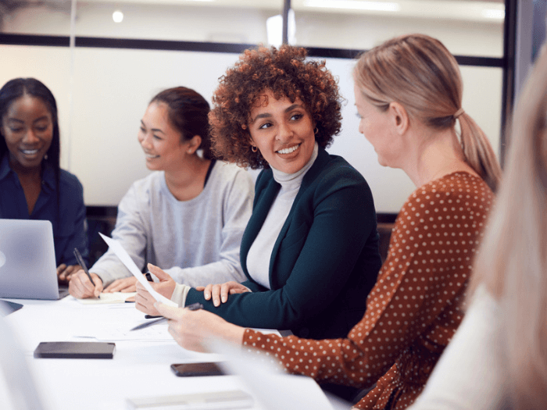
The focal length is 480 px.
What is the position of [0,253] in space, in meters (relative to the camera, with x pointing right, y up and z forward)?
(-0.87, -0.15, 1.53)

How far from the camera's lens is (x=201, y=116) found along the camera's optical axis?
2.50 metres

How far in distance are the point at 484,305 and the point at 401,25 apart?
10.3 ft

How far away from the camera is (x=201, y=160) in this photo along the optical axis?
2475 millimetres

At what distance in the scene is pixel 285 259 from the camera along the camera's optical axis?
58.4 inches

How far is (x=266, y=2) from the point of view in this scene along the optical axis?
314 cm

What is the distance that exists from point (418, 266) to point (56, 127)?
2.28 metres

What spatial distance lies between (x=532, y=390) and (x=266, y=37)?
2997mm

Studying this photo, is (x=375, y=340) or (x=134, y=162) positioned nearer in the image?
(x=375, y=340)

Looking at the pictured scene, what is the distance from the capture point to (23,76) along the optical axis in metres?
3.02

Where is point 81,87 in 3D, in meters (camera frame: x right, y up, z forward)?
(-1.21, 0.75, 3.04)

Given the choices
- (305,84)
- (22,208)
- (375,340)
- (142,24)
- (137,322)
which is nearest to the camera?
(375,340)

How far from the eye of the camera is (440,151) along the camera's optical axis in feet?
3.42

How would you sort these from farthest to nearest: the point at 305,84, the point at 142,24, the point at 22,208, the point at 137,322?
the point at 142,24 → the point at 22,208 → the point at 305,84 → the point at 137,322

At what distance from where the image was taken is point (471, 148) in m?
1.03

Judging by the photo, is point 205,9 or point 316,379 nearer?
point 316,379

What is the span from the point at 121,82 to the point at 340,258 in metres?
2.29

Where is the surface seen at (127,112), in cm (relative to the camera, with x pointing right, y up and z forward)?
(-93, 60, 308)

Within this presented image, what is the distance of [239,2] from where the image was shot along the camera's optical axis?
3.14 metres

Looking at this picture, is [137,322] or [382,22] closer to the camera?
[137,322]

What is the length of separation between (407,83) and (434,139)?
14 centimetres

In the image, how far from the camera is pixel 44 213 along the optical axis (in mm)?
2457

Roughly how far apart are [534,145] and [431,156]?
0.59 m
